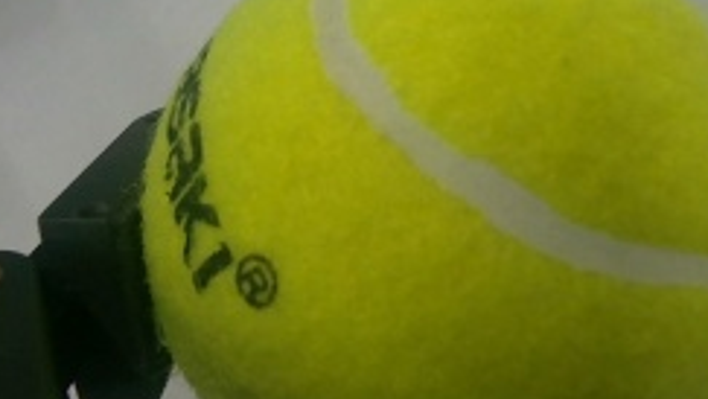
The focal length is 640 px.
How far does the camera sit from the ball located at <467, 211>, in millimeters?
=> Roughly 54 mm.
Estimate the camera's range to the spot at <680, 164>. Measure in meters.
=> Roughly 0.055 m.
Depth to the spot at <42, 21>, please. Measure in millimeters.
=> Roughly 225 mm.
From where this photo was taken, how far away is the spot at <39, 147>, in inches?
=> Roughly 8.2 in.
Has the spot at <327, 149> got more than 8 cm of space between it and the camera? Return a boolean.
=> False
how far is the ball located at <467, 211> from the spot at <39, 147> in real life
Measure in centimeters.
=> Roughly 19.1 cm.
